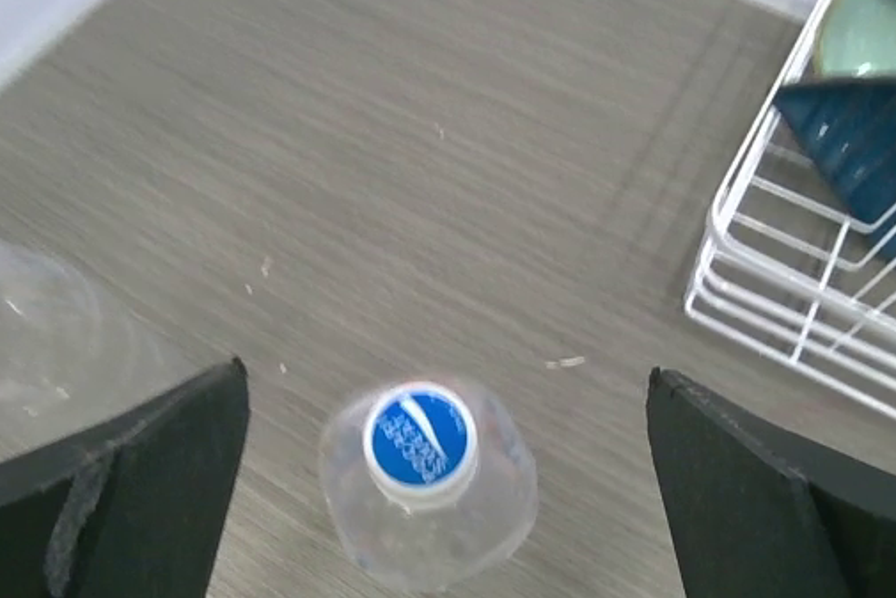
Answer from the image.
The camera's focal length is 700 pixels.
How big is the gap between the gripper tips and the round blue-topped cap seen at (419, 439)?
Right now, the round blue-topped cap seen at (419, 439) is 3.0 cm from the gripper tips.
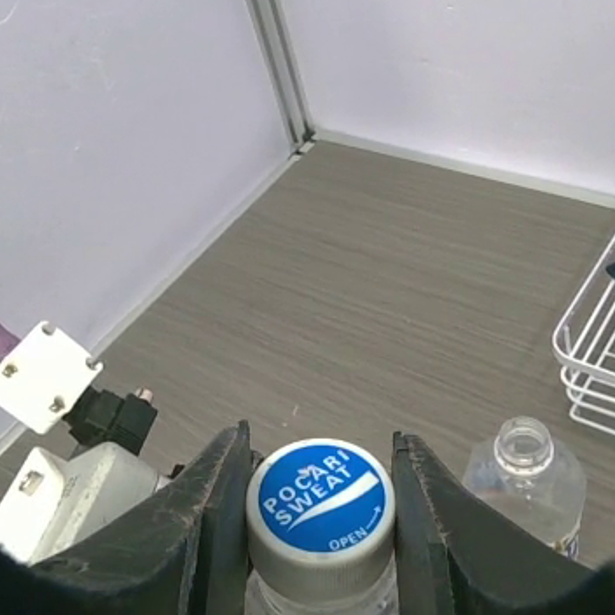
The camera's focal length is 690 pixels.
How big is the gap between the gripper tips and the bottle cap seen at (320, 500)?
Right now, the bottle cap seen at (320, 500) is 2.2 cm from the gripper tips.
